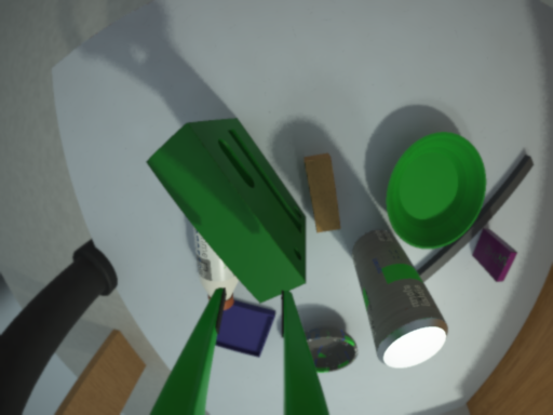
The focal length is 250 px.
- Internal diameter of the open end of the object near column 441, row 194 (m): 0.112 m
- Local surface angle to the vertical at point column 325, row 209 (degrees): 90°
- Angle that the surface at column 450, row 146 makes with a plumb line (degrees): 39°
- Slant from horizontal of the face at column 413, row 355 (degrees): 0°
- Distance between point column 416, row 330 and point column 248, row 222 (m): 0.121 m
